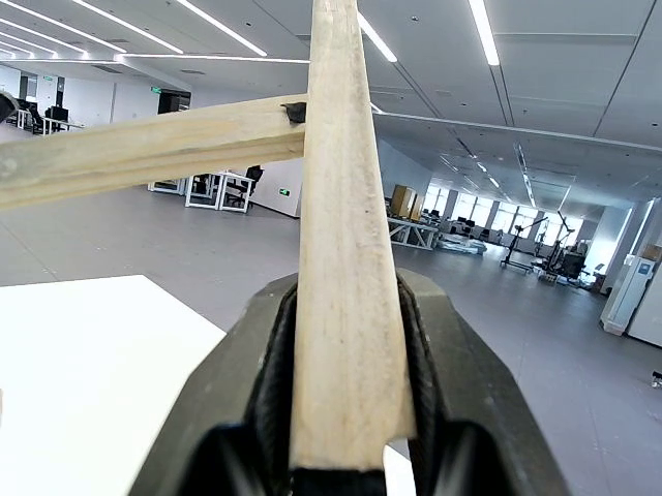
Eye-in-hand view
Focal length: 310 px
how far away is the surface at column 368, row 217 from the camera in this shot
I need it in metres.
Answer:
0.081 m
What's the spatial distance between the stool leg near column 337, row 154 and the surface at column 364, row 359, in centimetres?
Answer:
5.6 cm
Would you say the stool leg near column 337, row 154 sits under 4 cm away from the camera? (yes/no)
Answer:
no
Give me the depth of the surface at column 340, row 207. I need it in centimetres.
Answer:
8.4 cm
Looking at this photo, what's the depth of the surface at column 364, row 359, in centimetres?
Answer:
6.3 cm
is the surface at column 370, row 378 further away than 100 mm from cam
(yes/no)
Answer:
no
